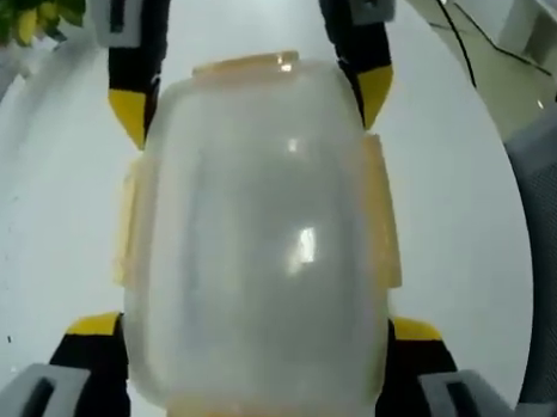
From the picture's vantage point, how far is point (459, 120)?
178 mm

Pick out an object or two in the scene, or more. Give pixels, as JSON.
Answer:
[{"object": "white table", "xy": [23, 216]}, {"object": "black cable", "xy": [439, 2]}, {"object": "clear plastic container", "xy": [253, 252]}]

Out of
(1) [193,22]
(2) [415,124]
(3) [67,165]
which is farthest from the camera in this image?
(1) [193,22]

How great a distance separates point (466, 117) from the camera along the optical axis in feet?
0.58

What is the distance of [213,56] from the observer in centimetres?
23.2

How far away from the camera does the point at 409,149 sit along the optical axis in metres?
0.17

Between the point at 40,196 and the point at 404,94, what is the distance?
1.381 ft

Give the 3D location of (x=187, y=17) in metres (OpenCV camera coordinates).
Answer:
(-0.129, -0.285, 0.278)

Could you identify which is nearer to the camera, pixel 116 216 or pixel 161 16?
pixel 161 16

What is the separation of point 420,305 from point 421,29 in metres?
0.32

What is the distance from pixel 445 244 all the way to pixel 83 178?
33.1 centimetres

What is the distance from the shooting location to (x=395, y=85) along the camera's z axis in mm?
195

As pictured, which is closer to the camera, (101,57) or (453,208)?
(453,208)

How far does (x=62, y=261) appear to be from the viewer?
178 mm

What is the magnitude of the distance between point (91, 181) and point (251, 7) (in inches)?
11.70

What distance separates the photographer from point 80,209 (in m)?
0.19

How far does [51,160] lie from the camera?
224mm

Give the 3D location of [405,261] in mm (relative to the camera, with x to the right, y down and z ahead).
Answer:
(85, 35, 151)
